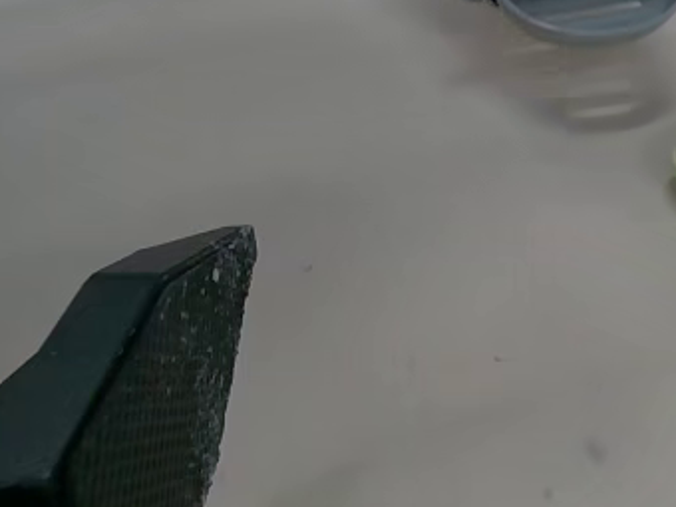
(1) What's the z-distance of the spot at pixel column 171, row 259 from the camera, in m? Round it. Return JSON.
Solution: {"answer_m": 0.09}
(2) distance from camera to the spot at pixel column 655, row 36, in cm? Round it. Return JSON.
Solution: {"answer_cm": 23}
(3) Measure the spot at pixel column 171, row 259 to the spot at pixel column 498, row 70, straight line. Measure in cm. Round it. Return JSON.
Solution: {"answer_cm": 16}
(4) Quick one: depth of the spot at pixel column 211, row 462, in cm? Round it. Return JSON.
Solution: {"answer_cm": 9}
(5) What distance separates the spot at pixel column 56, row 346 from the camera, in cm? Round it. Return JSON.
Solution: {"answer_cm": 7}
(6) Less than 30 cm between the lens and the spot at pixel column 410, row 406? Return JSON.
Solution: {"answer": true}
